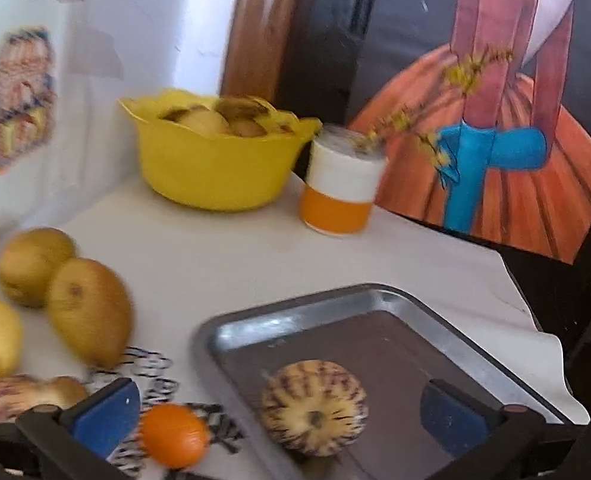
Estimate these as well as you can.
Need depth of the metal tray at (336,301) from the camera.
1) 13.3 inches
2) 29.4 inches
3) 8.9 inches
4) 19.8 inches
1
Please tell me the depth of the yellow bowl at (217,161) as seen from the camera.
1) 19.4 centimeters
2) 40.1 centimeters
2
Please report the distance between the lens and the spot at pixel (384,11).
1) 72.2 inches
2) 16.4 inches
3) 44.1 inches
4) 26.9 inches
4
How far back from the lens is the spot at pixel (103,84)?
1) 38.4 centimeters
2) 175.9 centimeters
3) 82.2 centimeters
1
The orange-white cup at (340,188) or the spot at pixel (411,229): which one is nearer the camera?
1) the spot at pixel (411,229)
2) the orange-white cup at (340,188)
2
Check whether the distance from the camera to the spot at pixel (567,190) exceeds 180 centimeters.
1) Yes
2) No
2
